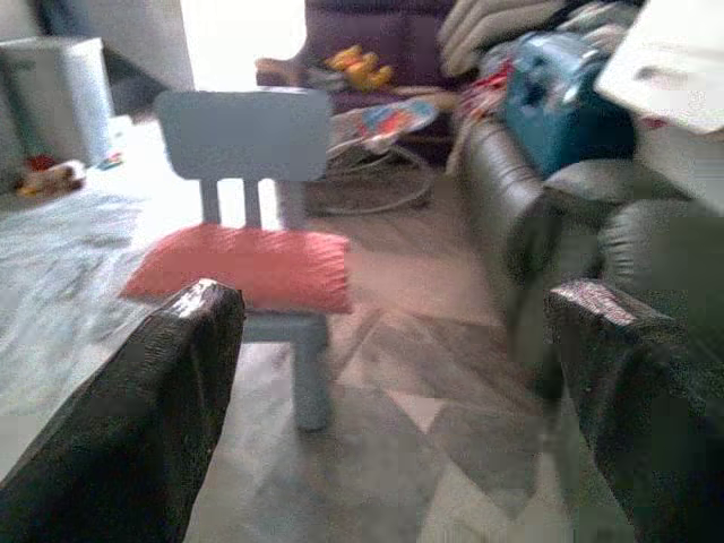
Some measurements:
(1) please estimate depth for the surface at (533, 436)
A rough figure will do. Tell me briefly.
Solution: Somewhere near 97 centimetres.
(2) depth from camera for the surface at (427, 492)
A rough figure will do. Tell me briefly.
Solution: Around 87 centimetres.
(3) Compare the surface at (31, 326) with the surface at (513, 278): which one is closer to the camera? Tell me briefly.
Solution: Pretty sure it's the surface at (513, 278).
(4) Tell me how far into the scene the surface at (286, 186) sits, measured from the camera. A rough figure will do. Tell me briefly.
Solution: It's 99 centimetres away.
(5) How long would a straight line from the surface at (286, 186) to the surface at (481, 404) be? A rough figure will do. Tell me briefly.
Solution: I get 65 centimetres.
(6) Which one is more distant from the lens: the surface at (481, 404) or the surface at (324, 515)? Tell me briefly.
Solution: It would be the surface at (481, 404).
